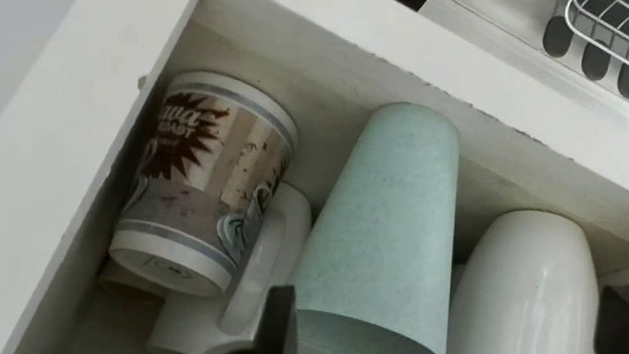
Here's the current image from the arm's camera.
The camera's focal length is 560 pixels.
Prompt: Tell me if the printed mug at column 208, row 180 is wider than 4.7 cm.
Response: yes

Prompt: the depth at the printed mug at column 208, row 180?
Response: The printed mug at column 208, row 180 sits about 30.8 cm away.

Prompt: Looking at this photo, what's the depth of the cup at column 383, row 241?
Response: Around 25.7 cm.

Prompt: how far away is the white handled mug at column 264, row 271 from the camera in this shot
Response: Roughly 35.4 cm.

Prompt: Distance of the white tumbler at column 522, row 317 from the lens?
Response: Estimated at 33.2 cm.

